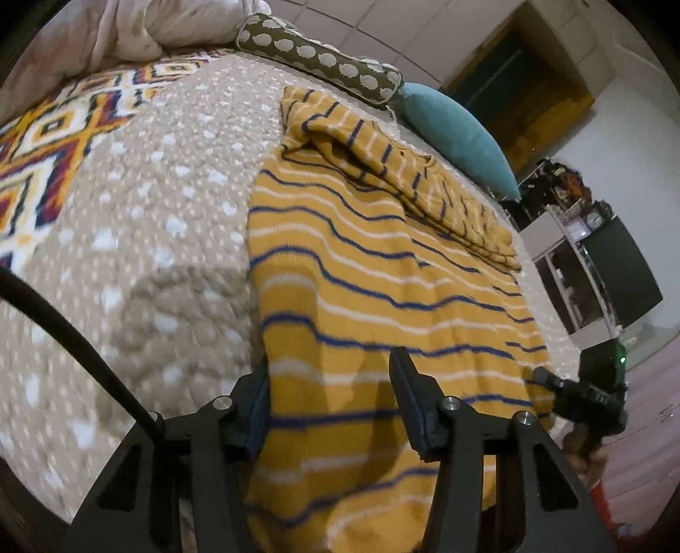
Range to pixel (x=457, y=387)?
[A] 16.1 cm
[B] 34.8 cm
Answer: [A] 16.1 cm
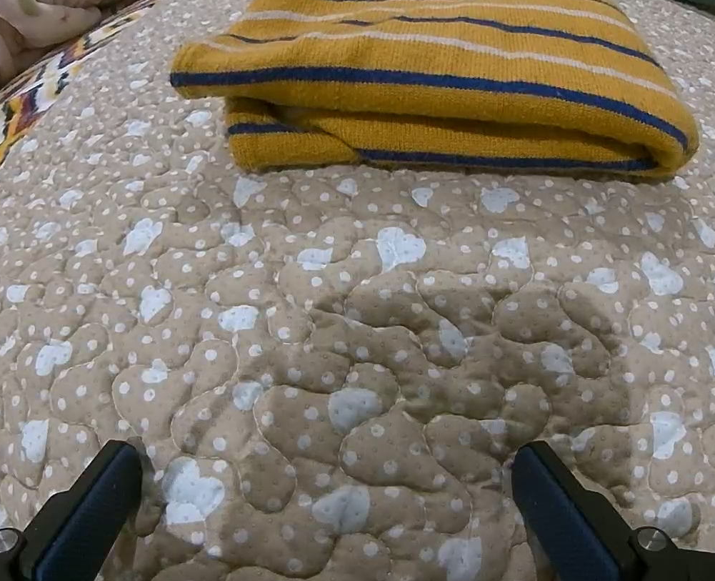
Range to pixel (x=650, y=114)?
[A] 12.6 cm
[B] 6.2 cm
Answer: [A] 12.6 cm
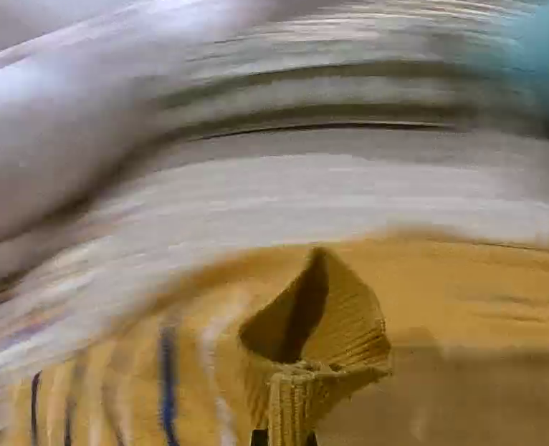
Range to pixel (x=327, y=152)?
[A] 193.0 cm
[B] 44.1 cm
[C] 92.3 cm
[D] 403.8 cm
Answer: [B] 44.1 cm
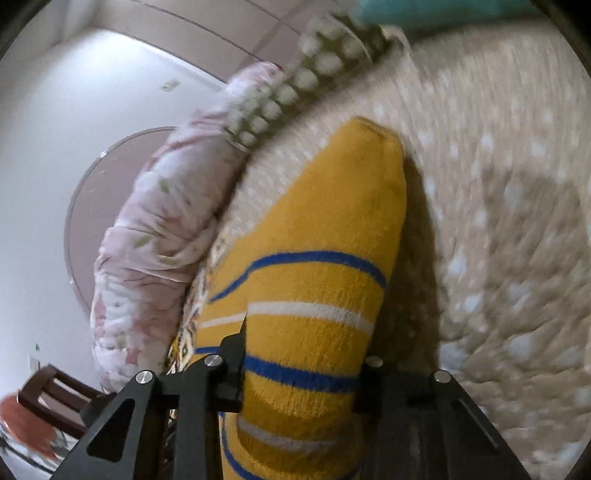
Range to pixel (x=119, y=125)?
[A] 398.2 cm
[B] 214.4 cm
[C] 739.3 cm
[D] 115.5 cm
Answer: [D] 115.5 cm
